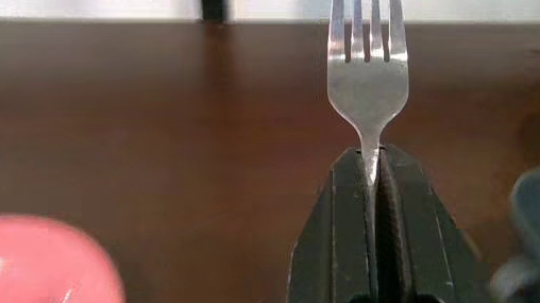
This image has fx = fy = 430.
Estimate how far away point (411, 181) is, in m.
0.084
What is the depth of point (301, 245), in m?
0.076
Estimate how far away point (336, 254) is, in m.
0.069
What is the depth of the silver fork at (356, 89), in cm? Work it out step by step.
Real size ≈ 2.2 cm
Edge pixels: (327, 89), (407, 89)
Size in the image = 407 - 327 = 80 px
Depth = focal length * real size / size in the image = 430 * 2.2 / 80 = 11.8 cm
